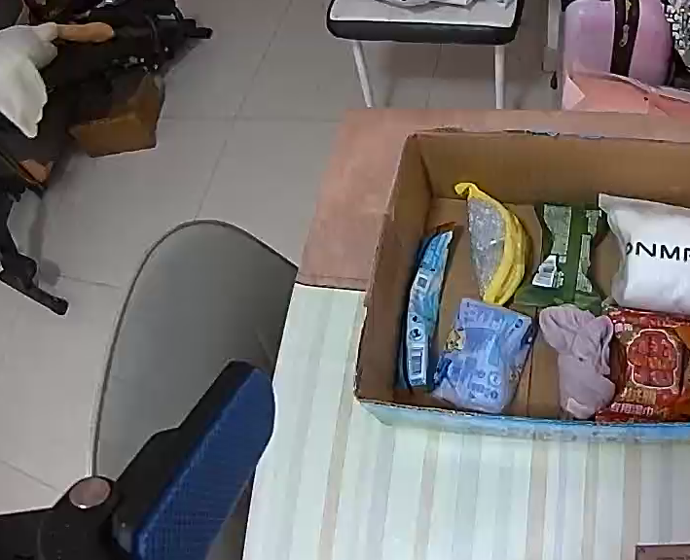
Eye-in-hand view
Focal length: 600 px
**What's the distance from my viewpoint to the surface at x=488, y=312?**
52.9 cm

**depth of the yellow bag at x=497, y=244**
55.7 cm

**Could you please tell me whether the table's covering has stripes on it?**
Yes, it has stripes.

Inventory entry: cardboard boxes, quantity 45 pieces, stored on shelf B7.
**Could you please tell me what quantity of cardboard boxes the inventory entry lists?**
45 pieces

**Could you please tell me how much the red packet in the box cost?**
I'm sorry, but the photo doesn't show what the red packet cost.

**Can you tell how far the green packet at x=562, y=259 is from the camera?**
52.7 cm

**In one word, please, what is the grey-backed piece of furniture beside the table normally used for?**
Sitting

